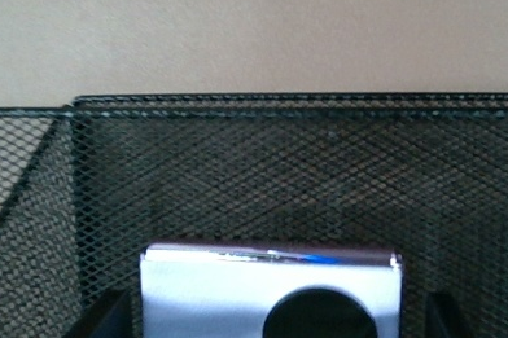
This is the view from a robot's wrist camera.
Operator: Do you know how far the fingertips are from the phone near 211,329?
Robot: 3.0 cm.
